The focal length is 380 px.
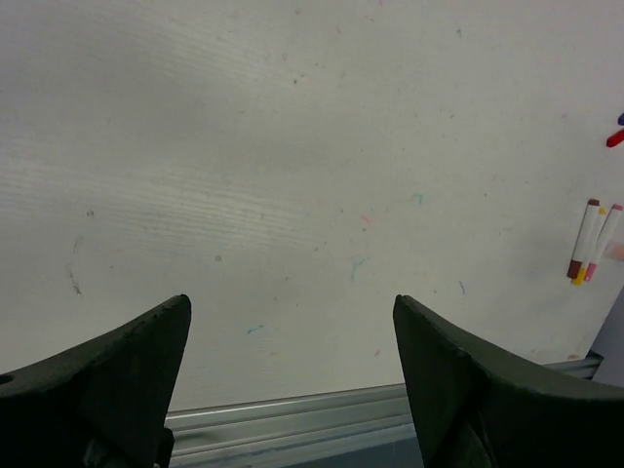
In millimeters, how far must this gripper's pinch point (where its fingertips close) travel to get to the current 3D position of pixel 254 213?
160

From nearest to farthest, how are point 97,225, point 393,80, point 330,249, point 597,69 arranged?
point 97,225 → point 393,80 → point 330,249 → point 597,69

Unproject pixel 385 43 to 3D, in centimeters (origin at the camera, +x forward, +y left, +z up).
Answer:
(29.6, -5.3, 15.2)

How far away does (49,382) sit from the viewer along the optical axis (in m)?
0.072

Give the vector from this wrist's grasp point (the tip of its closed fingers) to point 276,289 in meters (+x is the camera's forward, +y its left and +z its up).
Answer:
(0.184, 0.028, -0.021)

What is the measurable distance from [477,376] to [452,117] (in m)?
0.324

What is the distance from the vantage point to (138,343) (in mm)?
103

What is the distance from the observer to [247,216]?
0.968 ft

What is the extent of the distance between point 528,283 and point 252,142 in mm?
440

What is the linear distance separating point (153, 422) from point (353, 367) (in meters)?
0.327

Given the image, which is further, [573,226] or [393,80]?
[573,226]

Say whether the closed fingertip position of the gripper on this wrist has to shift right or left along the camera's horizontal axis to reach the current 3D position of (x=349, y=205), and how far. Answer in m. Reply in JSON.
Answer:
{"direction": "right", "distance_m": 0.036}

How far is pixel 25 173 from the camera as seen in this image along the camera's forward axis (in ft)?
0.723

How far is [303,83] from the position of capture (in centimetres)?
27.7

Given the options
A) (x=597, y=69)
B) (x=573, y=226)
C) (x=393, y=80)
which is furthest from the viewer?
(x=573, y=226)

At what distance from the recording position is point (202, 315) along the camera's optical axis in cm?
30.8

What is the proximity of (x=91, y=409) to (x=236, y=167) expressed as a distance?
0.706 ft

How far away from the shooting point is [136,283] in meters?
0.274

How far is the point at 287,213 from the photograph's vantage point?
1.018 ft

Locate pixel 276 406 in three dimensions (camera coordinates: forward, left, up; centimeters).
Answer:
(37.7, 4.2, -16.8)

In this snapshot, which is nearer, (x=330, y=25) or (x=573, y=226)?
(x=330, y=25)

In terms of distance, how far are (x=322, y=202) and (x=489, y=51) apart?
211mm

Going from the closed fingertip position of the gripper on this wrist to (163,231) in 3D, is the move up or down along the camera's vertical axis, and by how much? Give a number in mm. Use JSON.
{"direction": "up", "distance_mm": 28}

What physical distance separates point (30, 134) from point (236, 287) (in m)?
0.170

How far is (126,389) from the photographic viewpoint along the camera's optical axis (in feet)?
0.316

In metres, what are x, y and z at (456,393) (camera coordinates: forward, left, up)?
(0.087, -0.032, -0.036)

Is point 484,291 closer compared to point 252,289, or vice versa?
point 252,289
